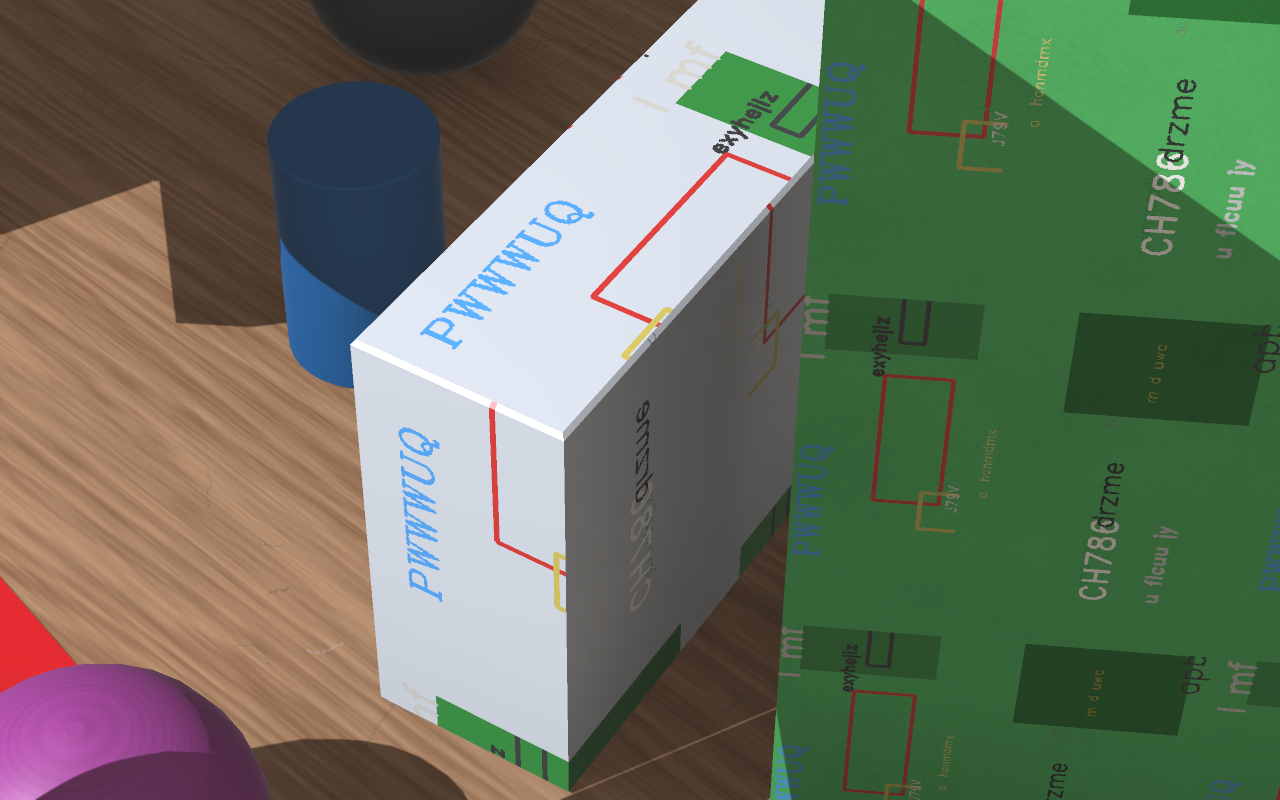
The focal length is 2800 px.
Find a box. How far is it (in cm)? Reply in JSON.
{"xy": [596, 396], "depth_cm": 43.8}
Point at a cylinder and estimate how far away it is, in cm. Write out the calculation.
Pixel: (352, 212)
Endpoints: (278, 242), (444, 224)
Span in the image = √((444 - 278)² + (242 - 224)²) = 167 px
True span ≈ 3.3 cm
Depth = focal length × true span / span in the image = 2800 × 3.3 / 167 = 55.3 cm
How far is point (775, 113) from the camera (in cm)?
48.8
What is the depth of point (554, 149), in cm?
48.0
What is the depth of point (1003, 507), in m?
0.428
